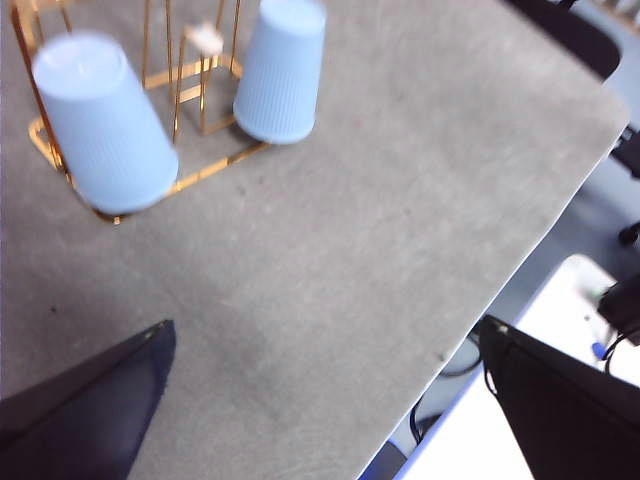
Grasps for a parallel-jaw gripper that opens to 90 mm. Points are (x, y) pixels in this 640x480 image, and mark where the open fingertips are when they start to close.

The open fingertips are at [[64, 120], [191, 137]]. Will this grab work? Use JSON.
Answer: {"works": false, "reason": "finger_hits_object"}

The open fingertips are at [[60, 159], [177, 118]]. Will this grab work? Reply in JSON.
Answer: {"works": false, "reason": "slips"}

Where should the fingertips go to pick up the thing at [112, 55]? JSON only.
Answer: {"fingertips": [[28, 93], [157, 109]]}

